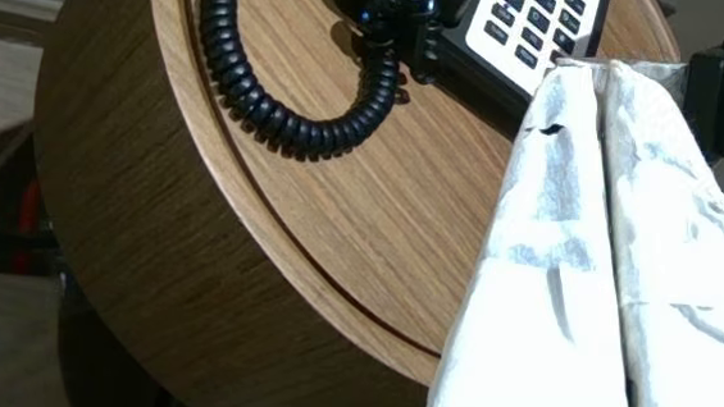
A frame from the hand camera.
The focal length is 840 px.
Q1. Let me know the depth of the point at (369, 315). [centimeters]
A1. Roughly 37.9 centimeters.

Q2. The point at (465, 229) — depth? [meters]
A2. That's 0.424 meters.

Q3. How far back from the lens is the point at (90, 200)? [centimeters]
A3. About 43.6 centimeters from the camera.

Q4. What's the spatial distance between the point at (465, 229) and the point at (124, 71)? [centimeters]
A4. Approximately 17.5 centimeters.

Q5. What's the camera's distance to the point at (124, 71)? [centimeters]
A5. It's about 38.3 centimeters away.

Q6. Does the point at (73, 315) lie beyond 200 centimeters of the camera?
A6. Nope.

